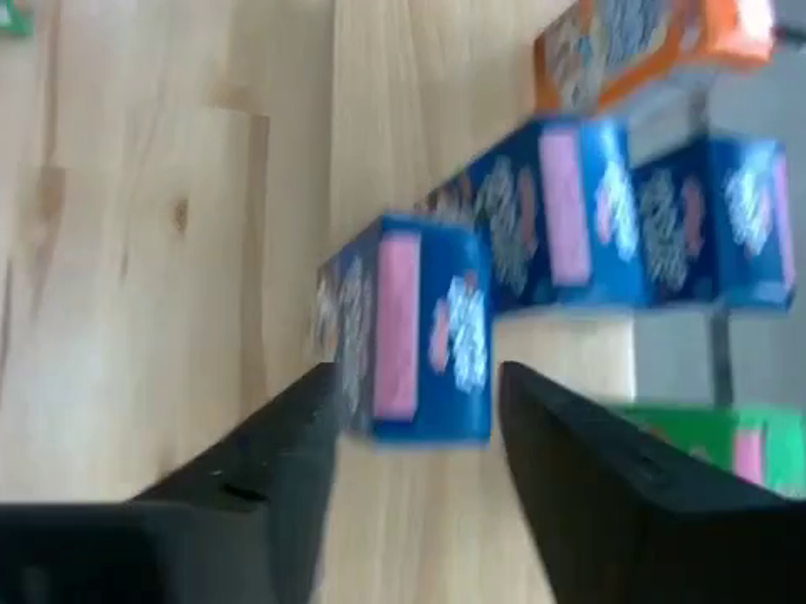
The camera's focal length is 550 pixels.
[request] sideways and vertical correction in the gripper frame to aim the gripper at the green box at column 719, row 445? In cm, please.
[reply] Move the gripper 12.2 cm to the right and 7.4 cm down.
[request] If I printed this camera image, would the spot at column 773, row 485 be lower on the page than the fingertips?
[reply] Yes.
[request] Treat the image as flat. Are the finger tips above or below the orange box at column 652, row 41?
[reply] The finger tips appear below the orange box at column 652, row 41 in the image.
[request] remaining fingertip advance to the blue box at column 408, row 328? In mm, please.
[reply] 59 mm in the pointing direction.
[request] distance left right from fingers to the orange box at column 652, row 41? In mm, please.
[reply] Should be 119 mm to the right.
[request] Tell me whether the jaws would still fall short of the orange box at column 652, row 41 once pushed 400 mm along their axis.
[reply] No
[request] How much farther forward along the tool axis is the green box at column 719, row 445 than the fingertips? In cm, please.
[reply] Around 8.5 cm forward.
